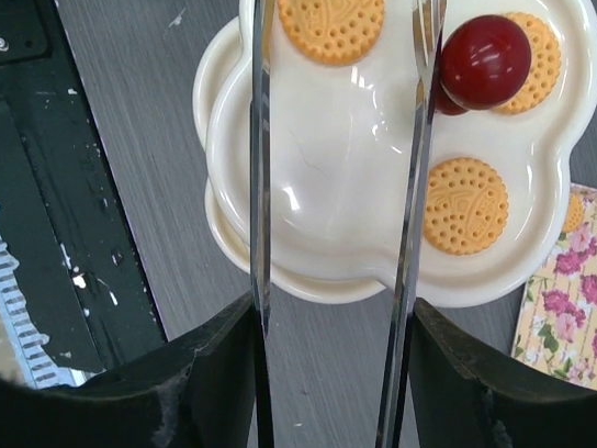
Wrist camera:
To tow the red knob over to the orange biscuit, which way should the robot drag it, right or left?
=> left
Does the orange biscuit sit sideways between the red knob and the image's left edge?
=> yes
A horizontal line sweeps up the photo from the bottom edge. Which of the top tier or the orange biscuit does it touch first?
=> the top tier
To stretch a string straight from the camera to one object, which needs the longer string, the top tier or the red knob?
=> the top tier
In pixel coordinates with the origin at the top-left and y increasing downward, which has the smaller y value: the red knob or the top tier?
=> the red knob
